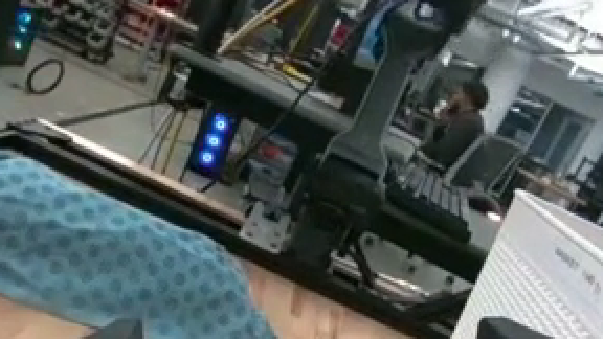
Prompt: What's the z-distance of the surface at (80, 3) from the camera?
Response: The camera is 534.6 centimeters from the surface at (80, 3).

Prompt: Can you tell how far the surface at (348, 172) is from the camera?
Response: Around 75.1 centimeters.

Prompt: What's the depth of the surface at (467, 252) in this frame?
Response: 112.1 centimeters.

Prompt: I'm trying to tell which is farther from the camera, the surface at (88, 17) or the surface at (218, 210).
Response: It's the surface at (88, 17).

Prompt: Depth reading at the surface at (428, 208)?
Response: Depth: 114.0 centimeters.

